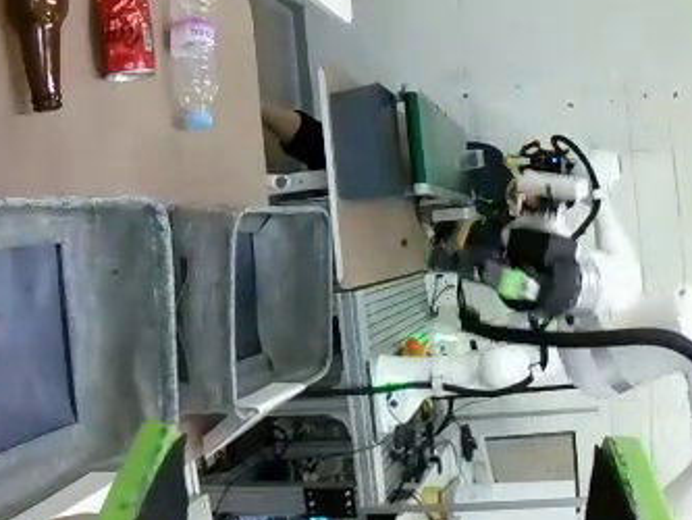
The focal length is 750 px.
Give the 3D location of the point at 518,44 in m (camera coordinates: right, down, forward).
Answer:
(0.827, -1.029, 3.450)

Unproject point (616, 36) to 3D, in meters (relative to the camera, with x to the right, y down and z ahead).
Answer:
(1.277, -1.054, 3.302)

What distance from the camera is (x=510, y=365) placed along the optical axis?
2069 mm

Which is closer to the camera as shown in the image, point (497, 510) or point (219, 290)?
point (219, 290)

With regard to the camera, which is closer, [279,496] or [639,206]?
[279,496]

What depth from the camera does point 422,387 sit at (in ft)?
6.986

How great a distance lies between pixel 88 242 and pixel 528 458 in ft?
8.381

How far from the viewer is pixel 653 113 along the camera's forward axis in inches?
129.00

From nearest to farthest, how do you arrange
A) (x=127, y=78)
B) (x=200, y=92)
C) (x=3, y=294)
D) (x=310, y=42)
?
(x=3, y=294), (x=127, y=78), (x=200, y=92), (x=310, y=42)

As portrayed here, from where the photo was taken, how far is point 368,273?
2179 mm

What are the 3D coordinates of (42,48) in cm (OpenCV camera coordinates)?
(-25.2, -17.6, 57.6)

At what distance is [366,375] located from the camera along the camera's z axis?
6.786 ft

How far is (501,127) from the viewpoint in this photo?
11.558ft

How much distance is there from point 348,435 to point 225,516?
461mm

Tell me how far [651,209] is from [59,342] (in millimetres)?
3186

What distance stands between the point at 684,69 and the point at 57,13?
3.274 metres

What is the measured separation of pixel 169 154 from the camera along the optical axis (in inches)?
32.71

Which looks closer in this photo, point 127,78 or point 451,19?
point 127,78

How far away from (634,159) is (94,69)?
10.105ft

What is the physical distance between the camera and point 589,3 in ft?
10.908

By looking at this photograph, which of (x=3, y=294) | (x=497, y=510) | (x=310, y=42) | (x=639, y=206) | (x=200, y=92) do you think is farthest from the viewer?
(x=310, y=42)

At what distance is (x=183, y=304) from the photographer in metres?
0.759

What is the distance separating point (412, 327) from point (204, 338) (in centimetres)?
190.3
